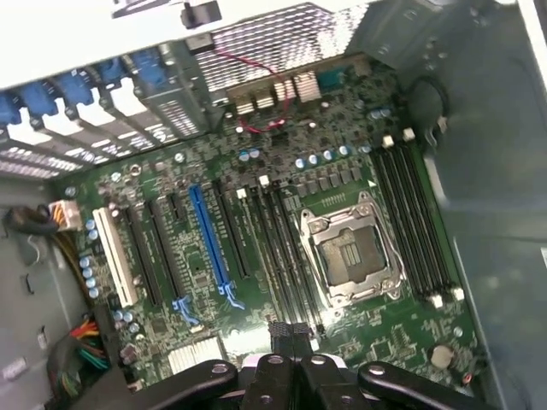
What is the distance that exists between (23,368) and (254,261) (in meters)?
0.179

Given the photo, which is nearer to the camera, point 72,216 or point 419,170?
point 72,216

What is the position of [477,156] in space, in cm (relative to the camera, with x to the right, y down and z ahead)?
(15.1, -3.9, 24.6)

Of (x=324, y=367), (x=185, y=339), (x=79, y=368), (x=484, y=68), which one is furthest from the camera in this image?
(x=185, y=339)

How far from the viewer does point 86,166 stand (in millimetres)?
290

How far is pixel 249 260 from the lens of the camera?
1.003 feet

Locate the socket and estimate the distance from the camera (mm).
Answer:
(350, 256), 308 mm

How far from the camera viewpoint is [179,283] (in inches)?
11.72

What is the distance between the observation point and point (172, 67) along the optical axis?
0.639 ft

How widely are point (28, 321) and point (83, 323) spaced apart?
0.044 metres

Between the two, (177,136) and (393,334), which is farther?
(393,334)

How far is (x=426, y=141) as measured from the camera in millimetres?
304

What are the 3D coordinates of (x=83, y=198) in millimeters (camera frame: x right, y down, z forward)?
(-170, -9, 300)

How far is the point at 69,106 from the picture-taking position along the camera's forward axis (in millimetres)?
192

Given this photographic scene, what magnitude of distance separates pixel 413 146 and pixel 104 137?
263mm

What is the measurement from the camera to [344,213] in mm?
305

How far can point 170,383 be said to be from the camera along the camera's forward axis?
84 mm

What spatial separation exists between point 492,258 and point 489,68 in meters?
0.143
